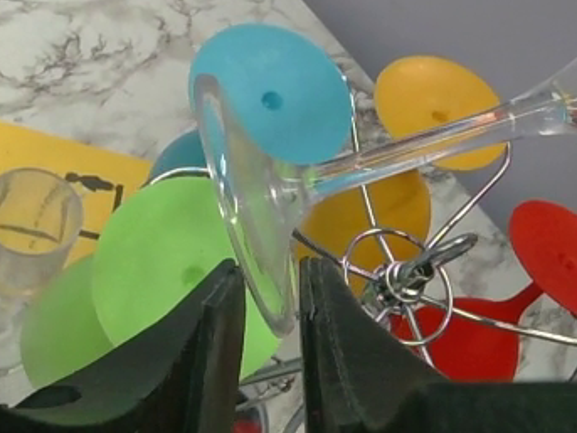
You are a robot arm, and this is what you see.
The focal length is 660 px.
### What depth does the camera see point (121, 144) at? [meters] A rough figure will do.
0.64

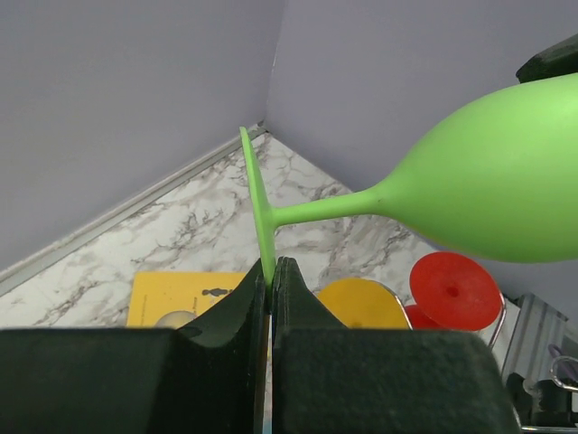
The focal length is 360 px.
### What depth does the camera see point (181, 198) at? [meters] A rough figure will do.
0.72

